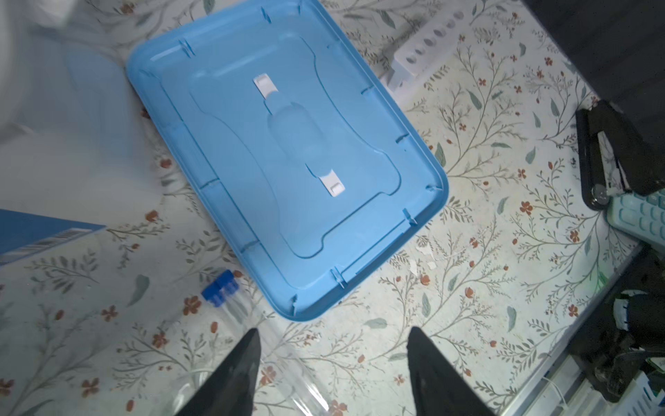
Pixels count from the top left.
I want to know how far the blue lid near 287,162 is from the camera.
Answer: 26.6 centimeters
the blue-capped tube near 239,313 further from lens than the surface at 528,151
Answer: no
The surface at 393,154 or the surface at 85,227: which one is farther away from the camera?
Answer: the surface at 393,154
Does the gap between the lens and the surface at 280,299 exceed 50 centimeters?
Answer: no
